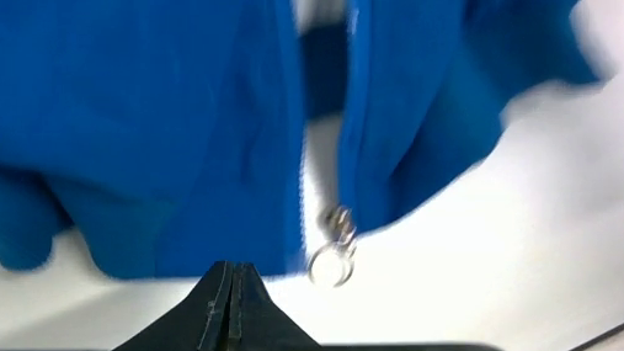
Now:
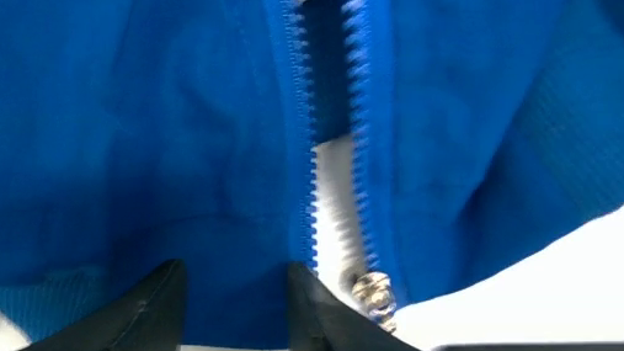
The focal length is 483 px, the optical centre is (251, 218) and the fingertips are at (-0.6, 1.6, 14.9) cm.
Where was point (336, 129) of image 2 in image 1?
[318, 112]
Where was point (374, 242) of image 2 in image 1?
[349, 184]
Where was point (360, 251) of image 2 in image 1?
[335, 194]
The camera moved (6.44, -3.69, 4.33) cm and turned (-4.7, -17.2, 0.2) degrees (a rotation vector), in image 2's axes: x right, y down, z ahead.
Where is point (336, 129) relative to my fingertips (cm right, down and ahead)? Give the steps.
Same point in image 1: (318, 112)
Lens distortion: small
Corrected for the turn = (318, 112) rotated by (4.7, 17.2, -0.2) degrees = (480, 56)
Parallax in x = 480 - 336 = 144 px
Pixels from centre = 480 - 251 = 229 px
Depth = (focal length * move right - pixels from centre * move ahead) / parallax = (483 * 6.44 - 229 * 4.33) / 144 = (3110.52 - 991.57) / 144 = 2118.95 / 144 = 14.7 cm
Right of the camera = (x - centre x) * depth / focal length = (336 - 251) * 14.7 / 483 = 2.6 cm
Down from the camera = (y - centre y) * depth / focal length = (129 - 218) * 14.7 / 483 = -2.7 cm
Offset = (right, down, depth) - fingertips = (2.6, -2.7, 14.7) - (-0.6, 1.6, 14.9) = (3.2, -4.3, -0.2) cm
If I closed now, would that point be between the fingertips? no
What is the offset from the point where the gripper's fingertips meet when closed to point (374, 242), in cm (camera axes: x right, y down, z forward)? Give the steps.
Same point in image 1: (349, 184)
Lens distortion: small
Corrected for the turn = (349, 184) rotated by (4.7, 17.2, -0.2) degrees = (517, 136)
Parallax in x = 517 - 374 = 143 px
Pixels from centre = 517 - 251 = 266 px
Depth = (focal length * move right - pixels from centre * move ahead) / parallax = (483 * 6.44 - 266 * 4.33) / 143 = (3110.52 - 1151.78) / 143 = 1958.74 / 143 = 13.7 cm
Right of the camera = (x - centre x) * depth / focal length = (374 - 251) * 13.7 / 483 = 3.5 cm
Down from the camera = (y - centre y) * depth / focal length = (242 - 218) * 13.7 / 483 = 0.7 cm
Offset = (right, down, depth) - fingertips = (3.5, 0.7, 13.7) - (-0.6, 1.6, 14.9) = (4.1, -0.9, -1.2) cm
If I closed now, would that point be between the fingertips? maybe
